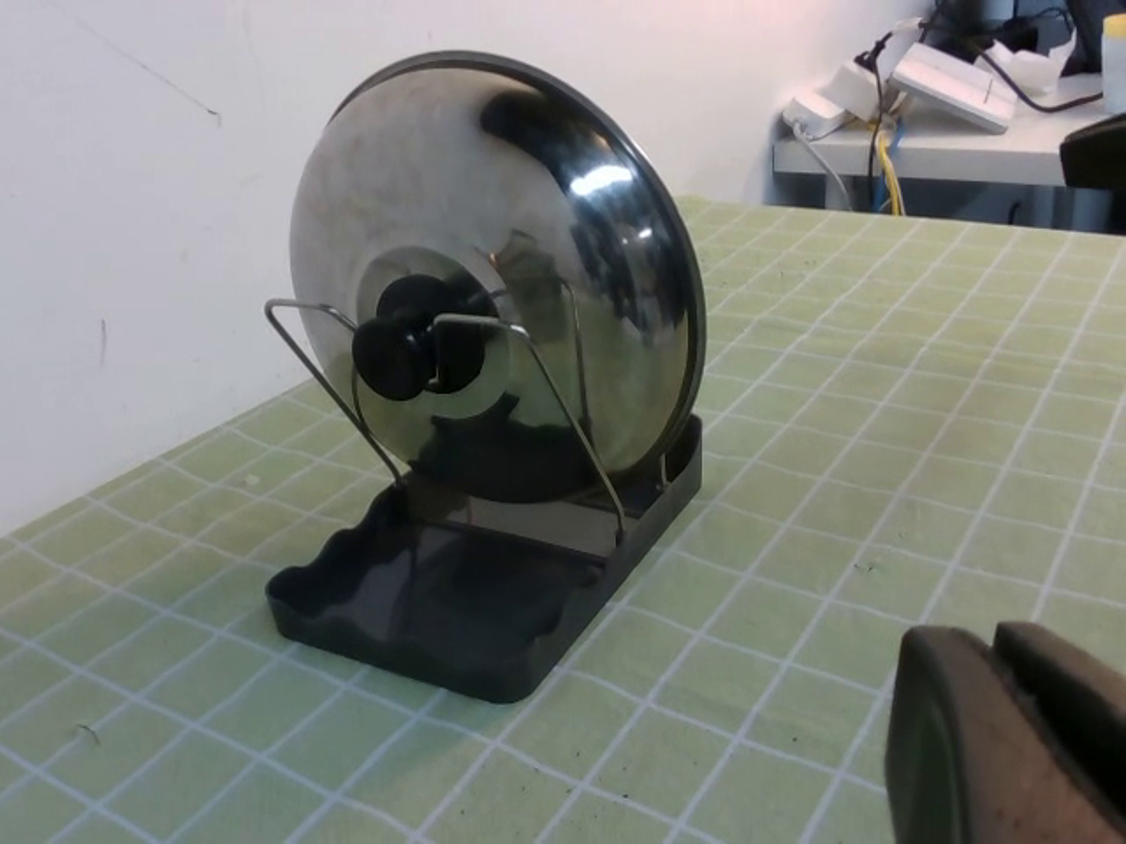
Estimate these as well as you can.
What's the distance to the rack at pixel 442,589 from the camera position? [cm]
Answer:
51.3 cm
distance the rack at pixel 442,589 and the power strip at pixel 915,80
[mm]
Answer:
984 mm
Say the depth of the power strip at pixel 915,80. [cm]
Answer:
123.0 cm
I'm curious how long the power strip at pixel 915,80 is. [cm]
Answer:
14.6 cm
